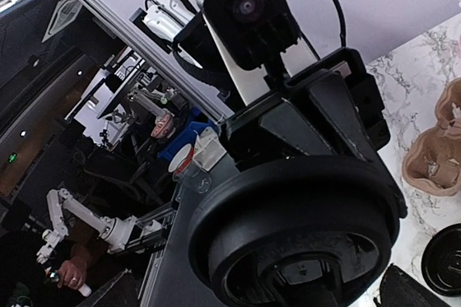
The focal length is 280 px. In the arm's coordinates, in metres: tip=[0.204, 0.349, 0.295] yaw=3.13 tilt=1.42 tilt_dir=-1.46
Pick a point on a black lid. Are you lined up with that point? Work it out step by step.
Black lid: at (456, 263)
Spot straight below the gripper: (260, 291)
Gap right in the picture ≈ 0.077 m
Gap up in the picture ≈ 0.079 m
Picture right, in the arm's axes = (cos(yaw), sin(yaw)) = (cos(3.13), sin(3.13)) = (-1.000, 0.012)
Picture up, in the arm's axes = (-sin(yaw), cos(yaw)) = (-0.012, -1.000)
Move = gap right × picture right + gap up × picture up = 0.077 × (-1.000, 0.012) + 0.079 × (-0.012, -1.000) = (-0.078, -0.078) m
Target = tip + move = (0.204, 0.349) + (-0.078, -0.078) = (0.126, 0.271) m
Distance to move = √((-0.078)² + (-0.078)²) = 0.110 m
Lined up (within 0.02 m)? 0.110 ≥ 0.02, so no
